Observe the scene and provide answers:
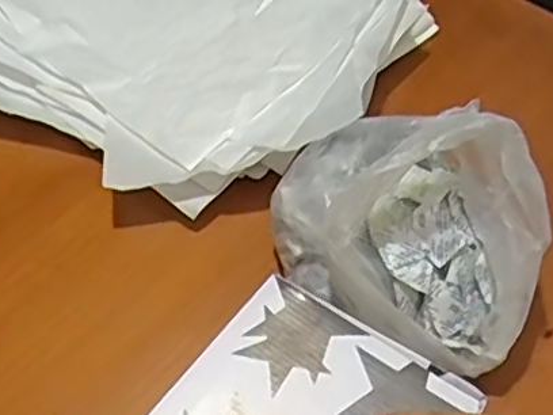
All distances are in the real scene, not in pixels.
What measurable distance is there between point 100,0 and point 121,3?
0.062 ft

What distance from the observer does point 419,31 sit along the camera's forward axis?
75.3 centimetres

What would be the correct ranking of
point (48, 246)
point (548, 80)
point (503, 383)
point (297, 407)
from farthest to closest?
point (548, 80) > point (48, 246) > point (503, 383) > point (297, 407)

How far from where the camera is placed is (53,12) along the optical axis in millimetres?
727

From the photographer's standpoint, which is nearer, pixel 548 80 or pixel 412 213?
pixel 412 213

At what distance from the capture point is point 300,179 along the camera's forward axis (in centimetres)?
57.3

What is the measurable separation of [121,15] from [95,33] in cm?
3.3

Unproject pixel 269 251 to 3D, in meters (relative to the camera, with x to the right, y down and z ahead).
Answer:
(-0.006, 0.034, 0.600)

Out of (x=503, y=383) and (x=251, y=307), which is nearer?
(x=251, y=307)

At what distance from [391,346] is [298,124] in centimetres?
23.0

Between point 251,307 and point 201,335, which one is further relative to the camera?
point 201,335

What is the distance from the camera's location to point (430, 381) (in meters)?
0.442

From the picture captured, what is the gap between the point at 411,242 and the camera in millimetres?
541

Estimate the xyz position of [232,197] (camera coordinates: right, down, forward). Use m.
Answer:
(-0.036, -0.008, 0.636)

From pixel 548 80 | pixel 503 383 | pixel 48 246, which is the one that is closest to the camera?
pixel 503 383

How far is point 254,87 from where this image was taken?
2.180 feet

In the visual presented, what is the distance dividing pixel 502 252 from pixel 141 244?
27.2 centimetres

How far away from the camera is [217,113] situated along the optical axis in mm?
648

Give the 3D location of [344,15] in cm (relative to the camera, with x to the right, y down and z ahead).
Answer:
(6.0, -16.9, 69.2)

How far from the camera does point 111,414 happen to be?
52.7 centimetres

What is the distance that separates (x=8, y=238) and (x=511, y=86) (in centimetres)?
44.1

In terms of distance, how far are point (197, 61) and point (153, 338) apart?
258 millimetres

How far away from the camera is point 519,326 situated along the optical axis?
1.680 ft
